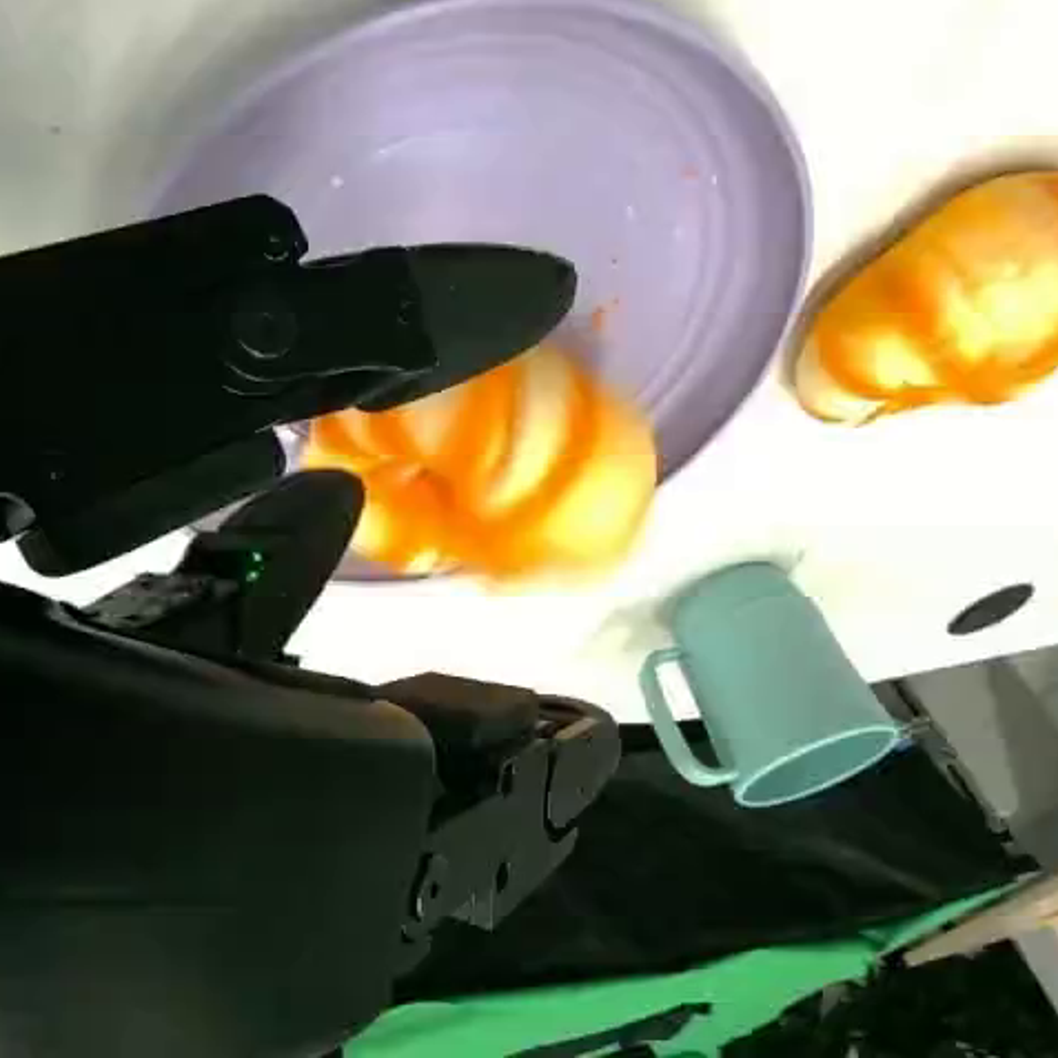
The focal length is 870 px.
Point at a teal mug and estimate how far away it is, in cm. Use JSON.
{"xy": [797, 724], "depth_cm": 37.3}
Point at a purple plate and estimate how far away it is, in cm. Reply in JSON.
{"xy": [580, 127], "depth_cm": 21.2}
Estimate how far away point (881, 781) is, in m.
0.886
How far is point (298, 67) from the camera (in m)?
0.165
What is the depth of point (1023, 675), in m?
1.879
